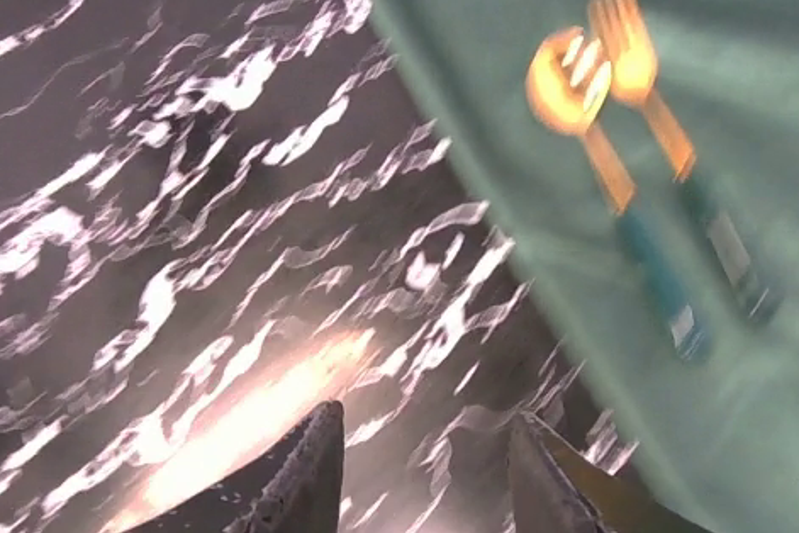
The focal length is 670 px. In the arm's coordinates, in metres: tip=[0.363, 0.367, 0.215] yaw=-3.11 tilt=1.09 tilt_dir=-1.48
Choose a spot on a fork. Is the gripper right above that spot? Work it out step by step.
Fork: at (614, 14)
Spot straight below the gripper: (467, 462)
Offset right in the image ≈ 0.088 m
Offset up in the image ≈ 0.244 m
Image right, in the arm's axes = (cos(yaw), sin(yaw)) = (cos(-3.11), sin(-3.11)) = (-1.000, -0.032)
Image up, in the arm's axes = (-sin(yaw), cos(yaw)) = (0.032, -1.000)
Move = offset right × image right + offset up × image up = 0.088 × (-1.000, -0.032) + 0.244 × (0.032, -1.000) = (-0.080, -0.247) m
Target = tip + move = (0.363, 0.367) + (-0.080, -0.247) = (0.283, 0.120) m
Length of the move = √((-0.080)² + (-0.247)²) = 0.260 m
Lined up (within 0.02 m)? 0.260 ≥ 0.02, so no
